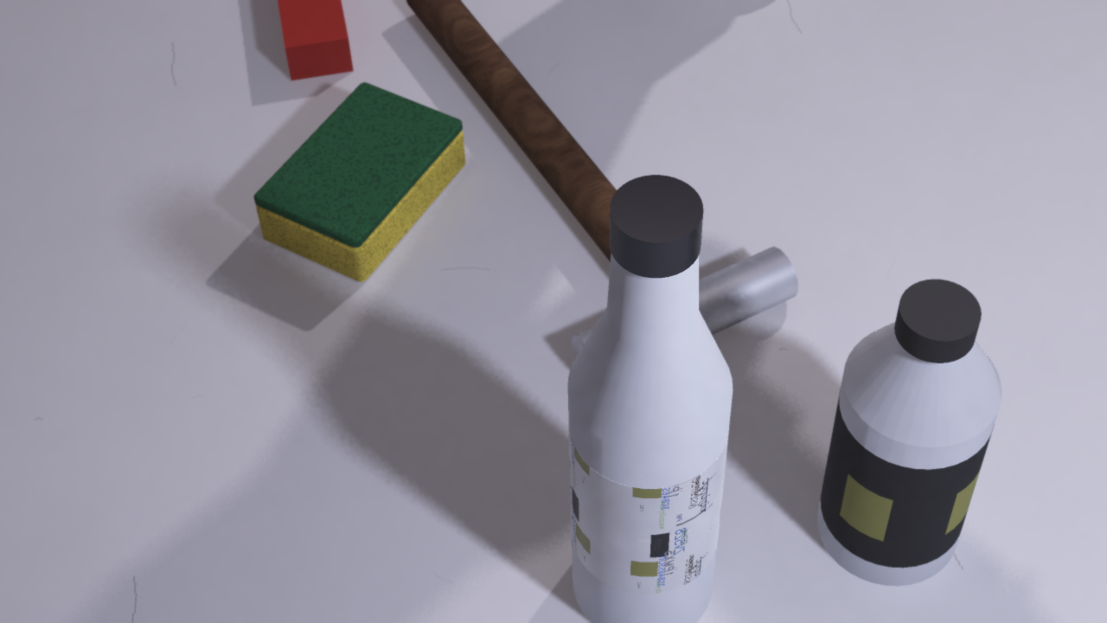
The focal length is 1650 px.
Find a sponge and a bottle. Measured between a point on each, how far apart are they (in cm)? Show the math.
Sponge: at (361, 181), depth ~ 81.9 cm
Bottle: at (909, 439), depth ~ 62.4 cm
Offset in the image plane ~ 25.6 cm
Depth offset = 81.9 - 62.4 = 19.5 cm
Total distance = sqrt(offset in the image plane**2 + depth offset**2) = sqrt(25.6**2 + 19.5**2) = 32.2 cm
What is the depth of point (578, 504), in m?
0.637
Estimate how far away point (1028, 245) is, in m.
0.824
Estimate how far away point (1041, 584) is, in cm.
70.1
